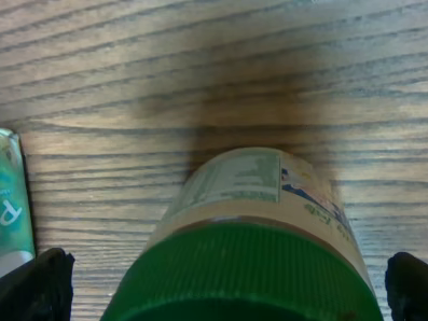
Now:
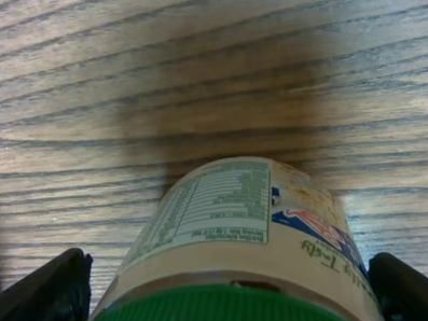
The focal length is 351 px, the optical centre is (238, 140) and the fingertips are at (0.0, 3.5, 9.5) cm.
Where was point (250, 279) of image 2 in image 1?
[267, 221]
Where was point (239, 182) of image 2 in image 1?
[255, 164]
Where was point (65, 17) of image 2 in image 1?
[117, 26]
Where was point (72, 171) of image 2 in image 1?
[110, 155]
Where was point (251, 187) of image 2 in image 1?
[265, 167]
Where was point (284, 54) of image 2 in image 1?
[294, 64]
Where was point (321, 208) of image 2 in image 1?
[321, 187]
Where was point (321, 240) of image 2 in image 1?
[320, 206]
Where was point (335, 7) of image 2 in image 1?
[338, 27]
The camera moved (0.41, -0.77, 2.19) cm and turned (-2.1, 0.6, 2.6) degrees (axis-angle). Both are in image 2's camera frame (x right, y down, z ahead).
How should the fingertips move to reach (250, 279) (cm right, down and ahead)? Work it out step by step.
In image 1: (267, 221)
Lens distortion: small
Without the rotation = (267, 221) rotated by (2.1, -0.6, -2.6) degrees = (266, 206)
Parallax in y = 206 - 279 = -73 px
Pixels from centre = 206 - 140 = 66 px
Depth = (focal length * move down - pixels from centre * move ahead) / parallax = (351 * (-0.77) - 66 * 2.19) / (-73) = (-270.27 - 144.54) / (-73) = -414.81 / (-73) = 5.7 cm
Right of the camera = (x - centre x) * depth / focal length = (250 - 238) * 5.7 / 351 = 0.2 cm
Down from the camera = (y - centre y) * depth / focal length = (279 - 140) * 5.7 / 351 = 2.3 cm
From the fingertips = (right, down, depth) - fingertips = (0.2, 2.3, 5.7) - (0.0, 3.5, 9.5) = (0.2, -1.2, -3.8) cm
Between the fingers? no
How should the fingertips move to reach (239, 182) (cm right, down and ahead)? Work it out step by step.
In image 1: (255, 164)
Lens distortion: small
Without the rotation = (255, 164) rotated by (2.1, -0.6, -2.6) degrees = (252, 150)
Parallax in y = 150 - 182 = -32 px
Pixels from centre = 150 - 140 = 10 px
Depth = (focal length * move down - pixels from centre * move ahead) / parallax = (351 * (-0.77) - 10 * 2.19) / (-32) = (-270.27 - 21.9) / (-32) = -292.17 / (-32) = 9.1 cm
Right of the camera = (x - centre x) * depth / focal length = (239 - 238) * 9.1 / 351 = 0.0 cm
Down from the camera = (y - centre y) * depth / focal length = (182 - 140) * 9.1 / 351 = 1.1 cm
From the fingertips = (right, down, depth) - fingertips = (0.0, 1.1, 9.1) - (0.0, 3.5, 9.5) = (0.0, -2.4, -0.4) cm
Between the fingers? no
